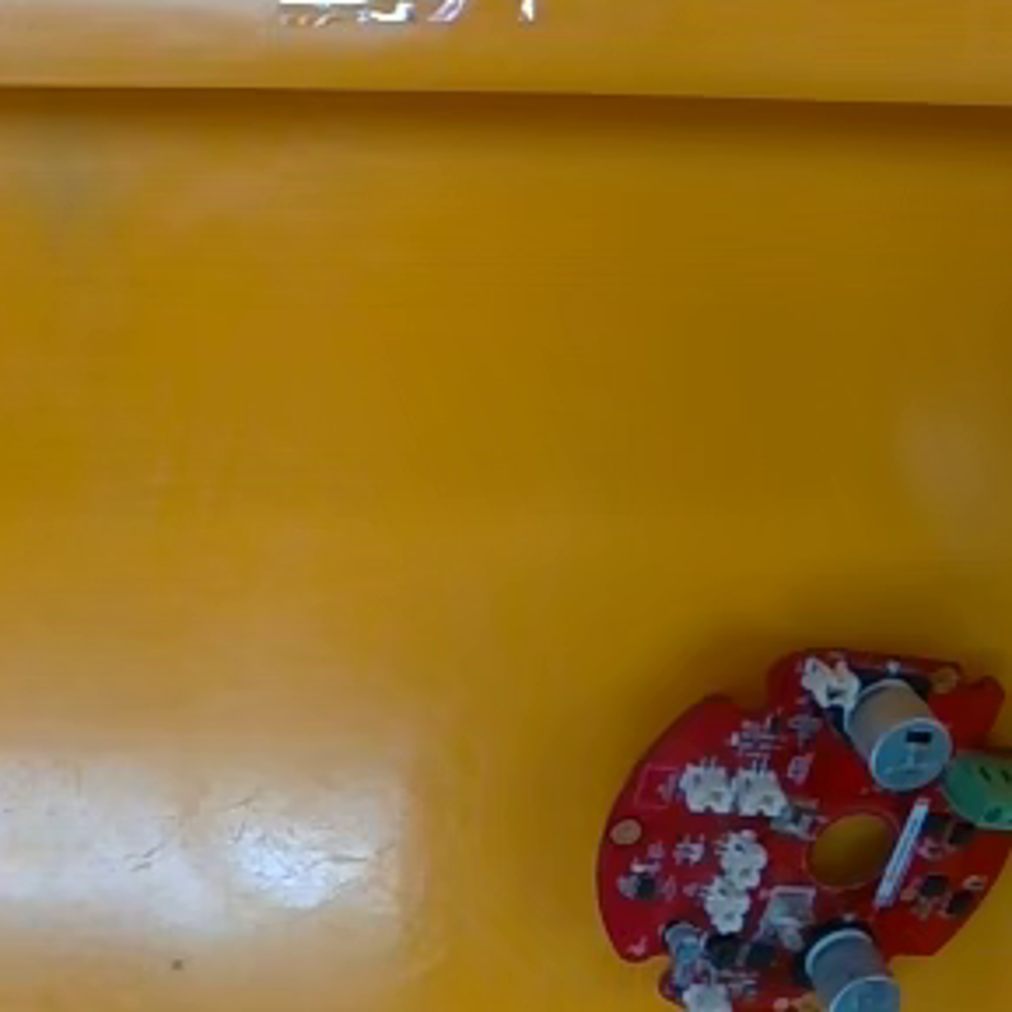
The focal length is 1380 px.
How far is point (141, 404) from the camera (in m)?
0.249
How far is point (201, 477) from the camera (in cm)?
25.5
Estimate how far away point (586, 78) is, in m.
0.170
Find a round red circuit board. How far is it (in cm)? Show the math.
Position in the image: (730, 842)
Edges: (607, 829), (1006, 829)
Size in the image = 1006 - 607 = 399 px
Actual size: about 8.2 cm
Depth = focal length * actual size / size in the image = 1380 * 8.2 / 399 = 28.4 cm
